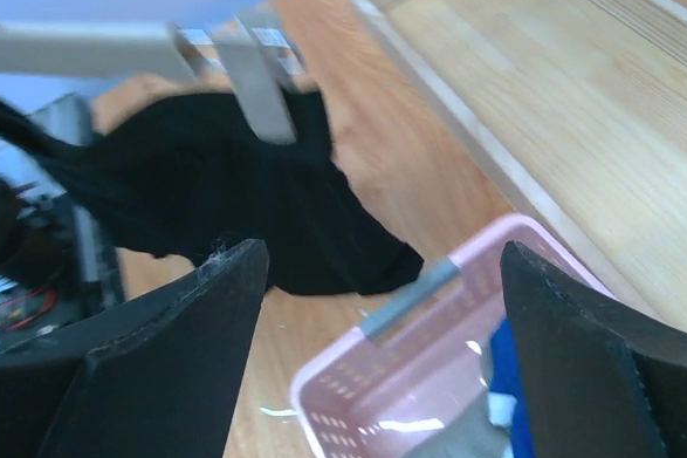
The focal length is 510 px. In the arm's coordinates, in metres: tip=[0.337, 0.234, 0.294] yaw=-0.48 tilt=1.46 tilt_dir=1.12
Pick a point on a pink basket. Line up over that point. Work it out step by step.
Pink basket: at (378, 391)
Spot straight below the gripper: (478, 406)
Error right in the picture ≈ -0.082 m
Error up in the picture ≈ 0.021 m
Picture right, in the arm's axes = (cos(yaw), sin(yaw)) = (cos(-0.48), sin(-0.48)) = (0.887, -0.462)
Picture up, in the arm's axes = (-sin(yaw), cos(yaw)) = (0.462, 0.887)
Move = error right × picture right + error up × picture up = -0.082 × (0.887, -0.462) + 0.021 × (0.462, 0.887) = (-0.063, 0.057) m
Target = tip + move = (0.337, 0.234) + (-0.063, 0.057) = (0.274, 0.291) m
Distance to move = √((-0.063)² + 0.057²) = 0.085 m
Lined up already (within 0.02 m)? 0.085 ≥ 0.02, so no
